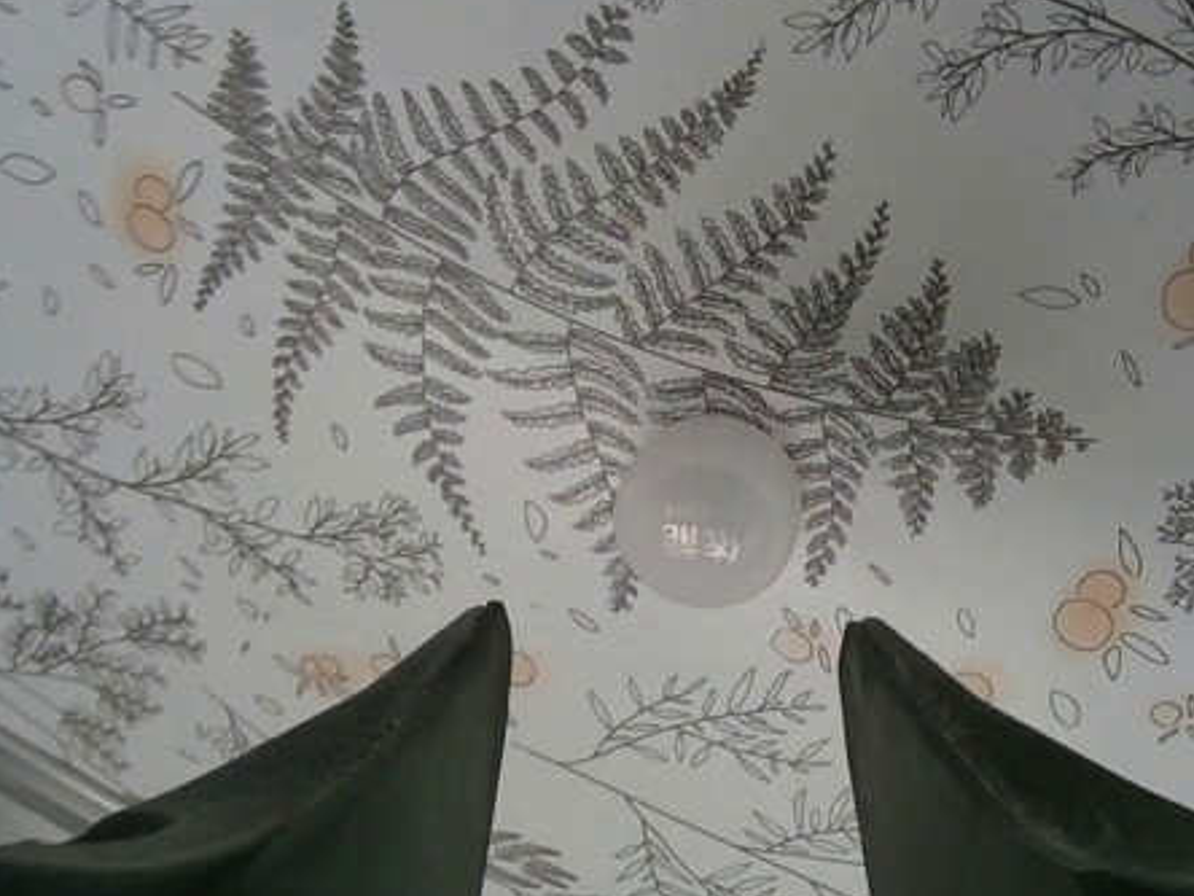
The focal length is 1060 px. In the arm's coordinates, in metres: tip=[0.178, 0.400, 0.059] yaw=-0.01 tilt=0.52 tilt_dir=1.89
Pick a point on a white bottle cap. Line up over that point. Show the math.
White bottle cap: pixel (708, 517)
Spot straight below the gripper: (725, 509)
Error right in the image ≈ -0.003 m
Error up in the image ≈ -0.002 m
Image right, in the arm's axes = (cos(yaw), sin(yaw)) = (cos(-0.01), sin(-0.01)) = (1.000, -0.010)
Image up, in the arm's axes = (-sin(yaw), cos(yaw)) = (0.010, 1.000)
Move = error right · image right + error up · image up = -0.003 · (1.000, -0.010) + (-0.002) · (0.010, 1.000) = (-0.003, -0.002) m
Goal = tip + move = (0.178, 0.400) + (-0.003, -0.002) = (0.175, 0.398) m
Length of the move = √((-0.003)² + (-0.002)²) = 0.004 m
Lined up to begin with (within 0.02 m)? 0.004 < 0.02, so yes
